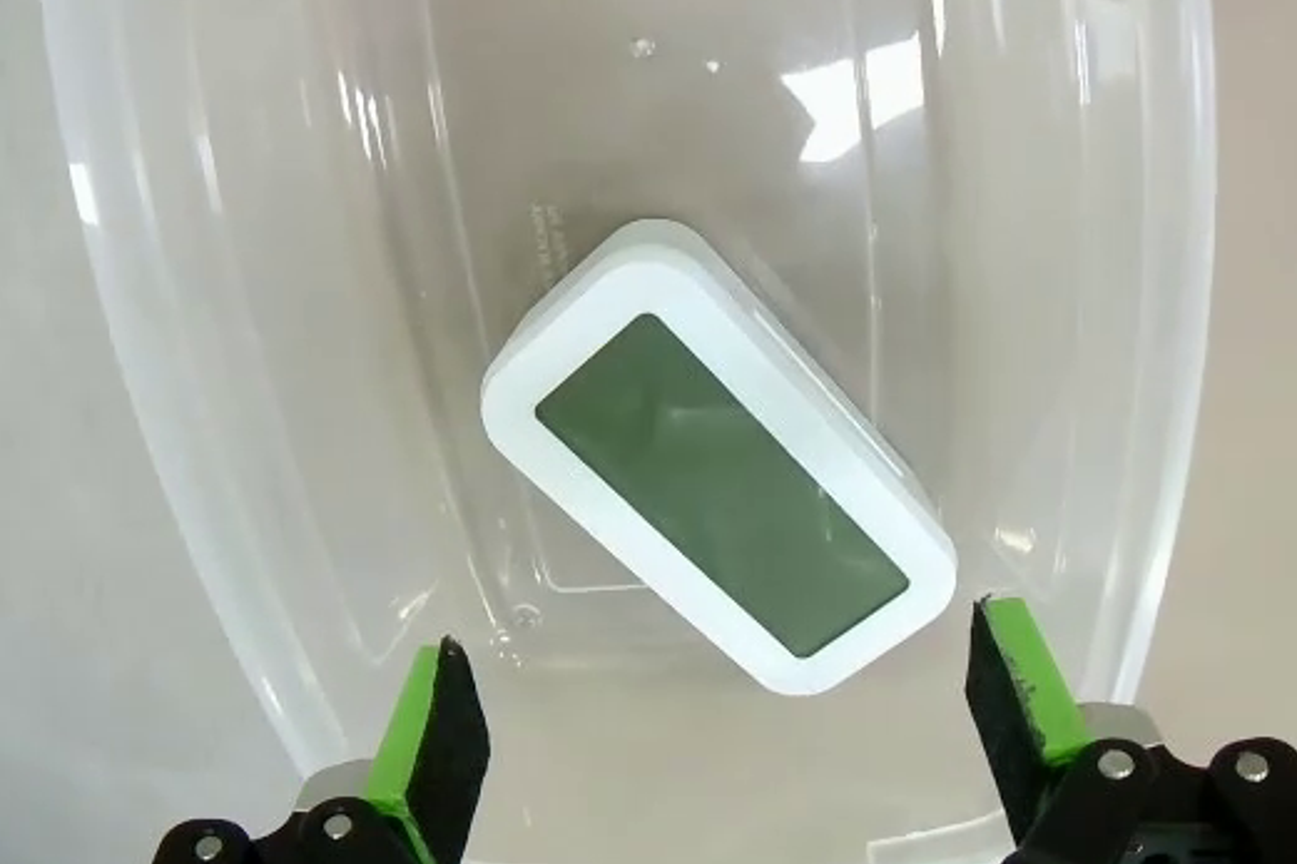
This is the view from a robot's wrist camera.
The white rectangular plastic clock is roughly 2.9 inches across.
